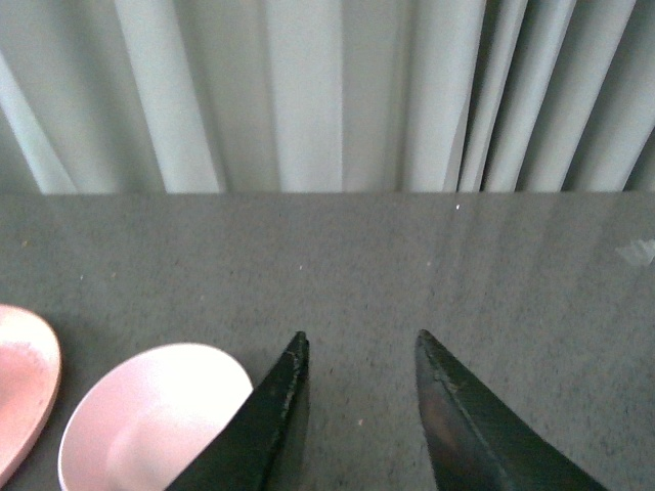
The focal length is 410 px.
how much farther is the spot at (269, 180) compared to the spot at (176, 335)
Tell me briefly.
23.8cm.
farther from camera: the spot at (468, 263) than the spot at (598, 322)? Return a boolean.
True
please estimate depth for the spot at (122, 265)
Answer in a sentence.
It's roughly 47.3cm from the lens.
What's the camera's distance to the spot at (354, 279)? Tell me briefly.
44.4cm, roughly.
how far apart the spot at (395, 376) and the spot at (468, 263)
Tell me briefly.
18.9cm
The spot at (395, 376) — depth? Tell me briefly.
Looks like 33.6cm.
